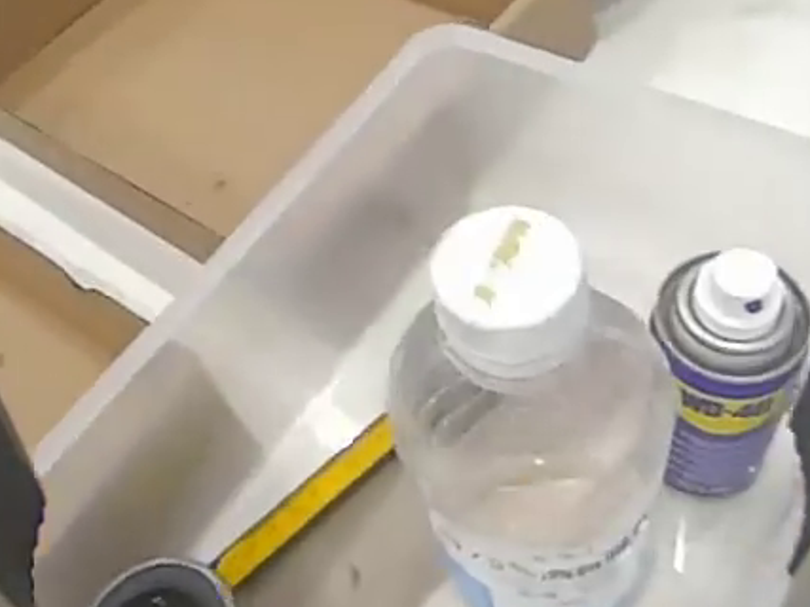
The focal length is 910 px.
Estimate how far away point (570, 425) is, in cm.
19.9
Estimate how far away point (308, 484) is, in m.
0.338
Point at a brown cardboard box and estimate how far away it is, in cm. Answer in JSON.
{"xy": [209, 4], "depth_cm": 56.5}
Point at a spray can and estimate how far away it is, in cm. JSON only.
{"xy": [731, 323], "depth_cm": 24.2}
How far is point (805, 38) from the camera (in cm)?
44.3
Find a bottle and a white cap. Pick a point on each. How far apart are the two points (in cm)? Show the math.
Bottle: pixel (528, 393), depth ≈ 19.4 cm
White cap: pixel (503, 268), depth ≈ 18.5 cm
Difference across the image ≈ 2.8 cm
Depth difference = 19.4 − 18.5 = 0.9 cm
Straight-line distance = √(difference across the image² + depth difference²) = √(2.8² + 0.9²) = 2.9 cm
